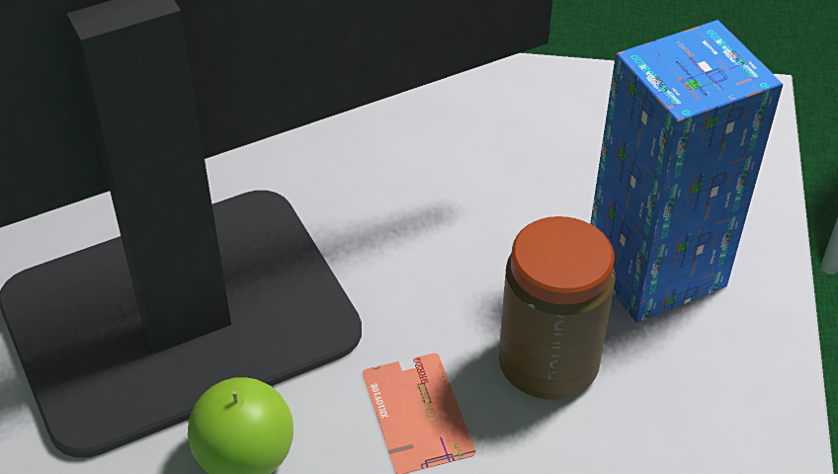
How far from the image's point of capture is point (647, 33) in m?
2.486

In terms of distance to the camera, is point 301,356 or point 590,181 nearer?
point 301,356

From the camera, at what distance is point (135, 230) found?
0.798 m

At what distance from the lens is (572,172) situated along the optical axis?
1017mm

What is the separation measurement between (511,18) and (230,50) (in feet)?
0.650

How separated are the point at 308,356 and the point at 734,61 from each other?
0.337 meters

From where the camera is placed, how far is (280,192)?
3.285ft

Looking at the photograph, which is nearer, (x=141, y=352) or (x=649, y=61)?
(x=649, y=61)

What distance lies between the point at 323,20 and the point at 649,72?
20.1 cm

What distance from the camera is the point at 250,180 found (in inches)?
39.75

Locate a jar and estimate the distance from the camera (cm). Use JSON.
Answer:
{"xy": [555, 307], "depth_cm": 80.0}

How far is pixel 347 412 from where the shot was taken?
86.6 cm

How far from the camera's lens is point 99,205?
0.991 m

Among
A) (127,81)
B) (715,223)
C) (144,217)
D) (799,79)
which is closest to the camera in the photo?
(127,81)

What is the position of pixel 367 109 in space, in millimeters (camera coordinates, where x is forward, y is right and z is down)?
(1065, -42, -104)

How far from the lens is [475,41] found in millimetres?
864

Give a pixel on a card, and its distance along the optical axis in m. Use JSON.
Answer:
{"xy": [418, 414], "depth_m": 0.864}

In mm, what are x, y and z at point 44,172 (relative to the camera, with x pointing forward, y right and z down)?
(768, -219, -38)

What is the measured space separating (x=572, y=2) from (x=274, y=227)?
169.6cm
